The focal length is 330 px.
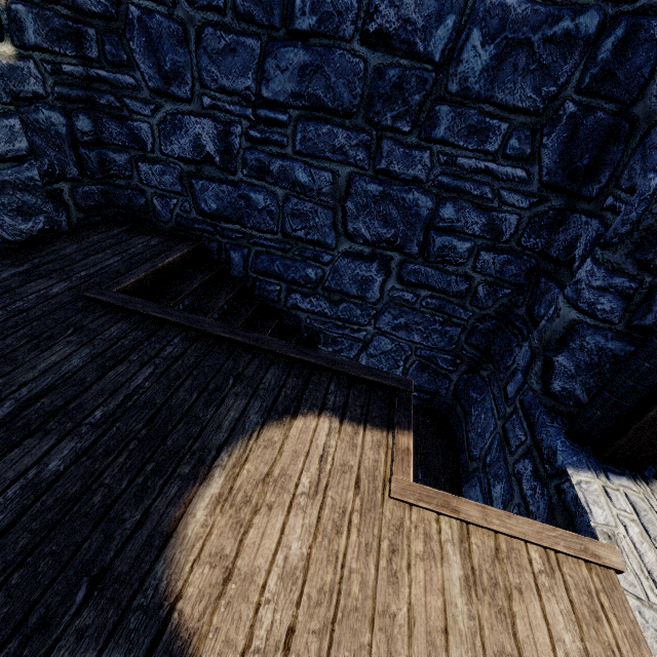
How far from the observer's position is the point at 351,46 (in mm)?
3355

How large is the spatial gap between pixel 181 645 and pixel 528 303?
4.37 meters

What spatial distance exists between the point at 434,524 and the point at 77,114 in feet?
18.8

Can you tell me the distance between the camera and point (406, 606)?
67.2 inches

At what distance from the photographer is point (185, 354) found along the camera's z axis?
290 cm

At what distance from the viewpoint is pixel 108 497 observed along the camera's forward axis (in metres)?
1.86

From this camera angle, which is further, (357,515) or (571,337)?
(571,337)

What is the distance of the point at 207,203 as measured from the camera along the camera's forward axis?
4562mm

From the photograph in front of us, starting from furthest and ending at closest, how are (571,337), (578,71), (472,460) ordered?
(472,460) → (578,71) → (571,337)

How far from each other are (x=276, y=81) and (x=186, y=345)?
120 inches

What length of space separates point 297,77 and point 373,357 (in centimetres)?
381

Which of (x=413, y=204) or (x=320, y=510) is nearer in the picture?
(x=320, y=510)

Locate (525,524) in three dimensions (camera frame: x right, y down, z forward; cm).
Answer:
(130, 129, 217)

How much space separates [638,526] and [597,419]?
78 centimetres

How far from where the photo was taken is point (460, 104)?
11.2ft

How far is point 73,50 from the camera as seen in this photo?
3.74 m

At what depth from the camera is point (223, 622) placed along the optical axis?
1.52 m

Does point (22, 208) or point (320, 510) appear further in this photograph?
point (22, 208)

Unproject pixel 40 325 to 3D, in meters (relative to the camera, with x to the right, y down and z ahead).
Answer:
(-2.50, -0.02, 2.86)

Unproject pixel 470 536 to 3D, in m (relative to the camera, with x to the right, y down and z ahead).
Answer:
(0.90, 1.31, 2.07)

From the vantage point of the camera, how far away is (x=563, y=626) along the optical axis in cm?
177

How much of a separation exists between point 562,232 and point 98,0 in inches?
224

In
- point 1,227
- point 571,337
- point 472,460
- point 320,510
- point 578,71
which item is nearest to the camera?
point 320,510
